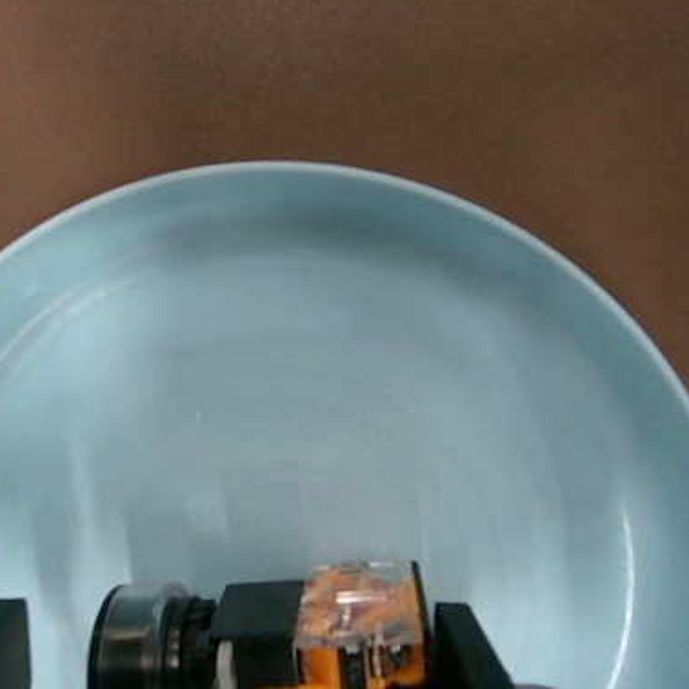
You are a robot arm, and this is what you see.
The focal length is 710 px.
The separation between the fingertips and the light blue plate at <251, 369> measures 6.5 cm.
